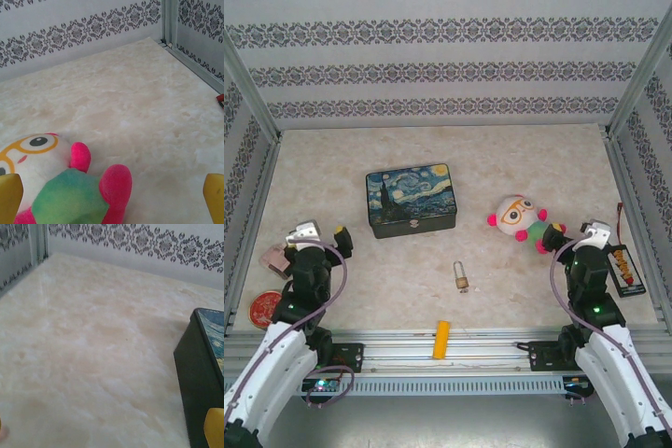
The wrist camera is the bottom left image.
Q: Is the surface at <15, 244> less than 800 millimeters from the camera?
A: Yep
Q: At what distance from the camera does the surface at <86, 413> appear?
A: 244 millimeters
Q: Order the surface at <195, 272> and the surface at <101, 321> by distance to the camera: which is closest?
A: The surface at <101, 321>
